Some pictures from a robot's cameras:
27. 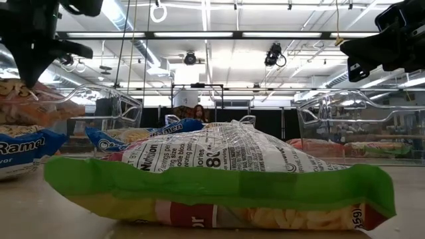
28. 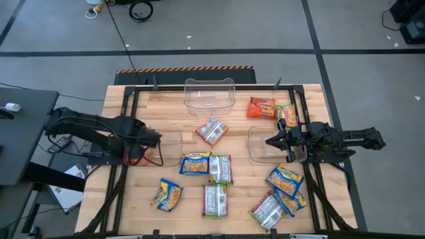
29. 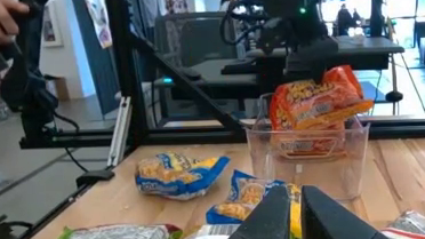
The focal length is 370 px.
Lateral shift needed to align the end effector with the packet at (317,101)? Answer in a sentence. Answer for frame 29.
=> The left/right displacement of the packet at (317,101) relative to the tool tip is 6.1 cm to the right.
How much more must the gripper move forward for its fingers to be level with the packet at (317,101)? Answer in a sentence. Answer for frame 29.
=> Along where the gripper points, the separation between its tips and the packet at (317,101) is 38.8 cm.
